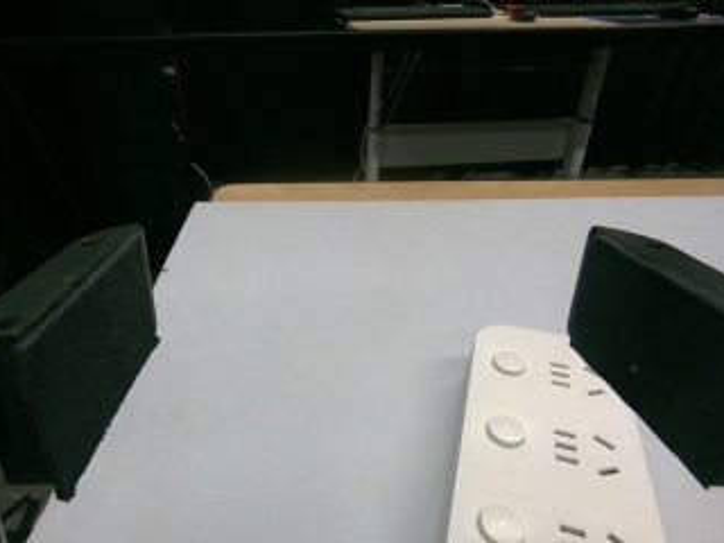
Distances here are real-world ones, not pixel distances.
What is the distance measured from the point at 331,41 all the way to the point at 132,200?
2.684 feet

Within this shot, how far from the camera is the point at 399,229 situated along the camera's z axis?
43.5 cm

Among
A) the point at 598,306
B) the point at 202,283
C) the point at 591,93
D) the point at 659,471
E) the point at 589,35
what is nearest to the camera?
the point at 598,306

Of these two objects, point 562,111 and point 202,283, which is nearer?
point 202,283

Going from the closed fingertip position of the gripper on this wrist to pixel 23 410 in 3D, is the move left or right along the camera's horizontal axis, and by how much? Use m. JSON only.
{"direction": "left", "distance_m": 0.046}

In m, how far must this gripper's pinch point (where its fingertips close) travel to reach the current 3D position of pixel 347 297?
0.230

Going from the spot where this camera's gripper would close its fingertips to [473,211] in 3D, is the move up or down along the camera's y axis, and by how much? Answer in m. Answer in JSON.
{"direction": "up", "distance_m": 0.059}

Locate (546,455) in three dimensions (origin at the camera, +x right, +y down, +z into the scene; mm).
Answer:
(70, 70, 192)

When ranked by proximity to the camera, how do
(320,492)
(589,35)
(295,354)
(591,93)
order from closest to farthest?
(320,492) → (295,354) → (589,35) → (591,93)

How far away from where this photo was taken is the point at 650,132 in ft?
8.020

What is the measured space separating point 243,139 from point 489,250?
1735 millimetres

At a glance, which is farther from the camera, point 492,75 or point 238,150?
point 492,75

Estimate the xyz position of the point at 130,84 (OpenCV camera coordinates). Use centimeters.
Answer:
(-63.1, -50.8, 128.7)

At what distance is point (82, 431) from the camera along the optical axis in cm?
7.1

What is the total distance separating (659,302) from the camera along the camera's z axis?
3.25 inches

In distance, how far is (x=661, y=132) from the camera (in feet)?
8.021

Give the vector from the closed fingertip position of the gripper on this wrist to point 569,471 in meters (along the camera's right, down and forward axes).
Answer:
(0.075, 0.072, 0.075)

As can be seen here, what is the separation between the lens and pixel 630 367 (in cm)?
8.9

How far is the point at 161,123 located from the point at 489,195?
3.748ft

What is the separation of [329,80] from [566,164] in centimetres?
96.7

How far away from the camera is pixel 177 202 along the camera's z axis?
4.930ft

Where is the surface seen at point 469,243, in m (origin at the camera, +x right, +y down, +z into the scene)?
(0.088, -0.023, 0.416)

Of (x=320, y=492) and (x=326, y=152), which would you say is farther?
(x=326, y=152)

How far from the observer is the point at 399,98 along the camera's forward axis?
2.263 m

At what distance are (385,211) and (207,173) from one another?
1724 millimetres

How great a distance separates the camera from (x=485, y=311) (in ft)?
1.090

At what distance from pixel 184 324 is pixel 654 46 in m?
1.216
